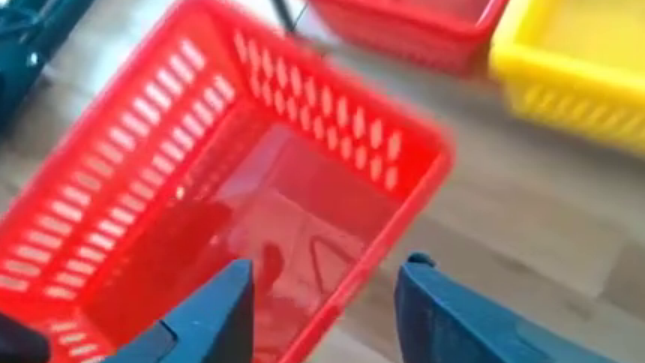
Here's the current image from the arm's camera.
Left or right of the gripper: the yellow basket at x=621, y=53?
Pretty sure it's right.
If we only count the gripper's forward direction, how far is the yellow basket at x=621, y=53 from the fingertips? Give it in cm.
Still 19.6 centimetres.
